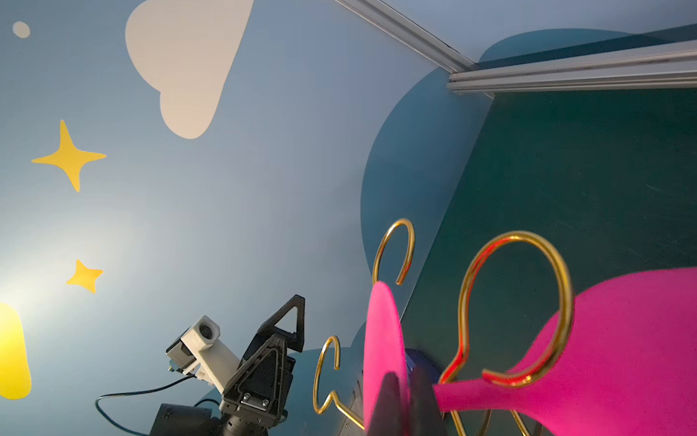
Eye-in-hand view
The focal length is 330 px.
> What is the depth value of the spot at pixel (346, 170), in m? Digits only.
0.723
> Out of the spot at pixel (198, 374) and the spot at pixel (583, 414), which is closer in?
spot at pixel (583, 414)
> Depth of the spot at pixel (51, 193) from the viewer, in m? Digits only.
0.652
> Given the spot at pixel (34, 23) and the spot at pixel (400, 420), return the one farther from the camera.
spot at pixel (34, 23)
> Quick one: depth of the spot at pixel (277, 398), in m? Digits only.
0.406
